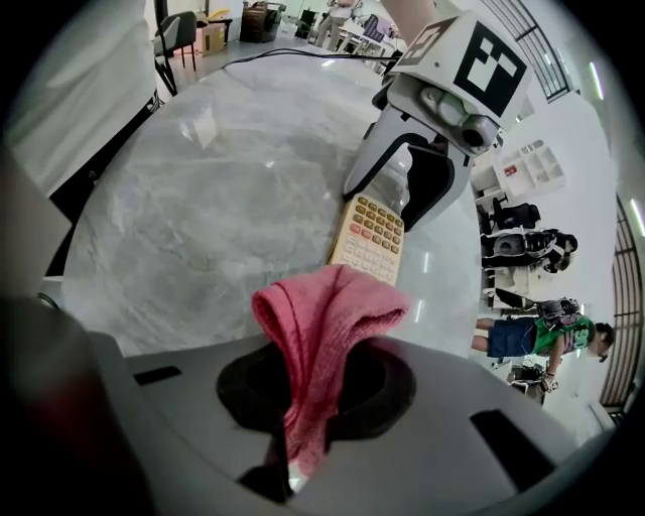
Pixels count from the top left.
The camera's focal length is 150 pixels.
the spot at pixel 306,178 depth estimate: 0.149 m
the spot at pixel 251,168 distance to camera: 0.131 m
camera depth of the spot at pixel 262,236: 0.126 m
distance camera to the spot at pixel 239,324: 0.110 m
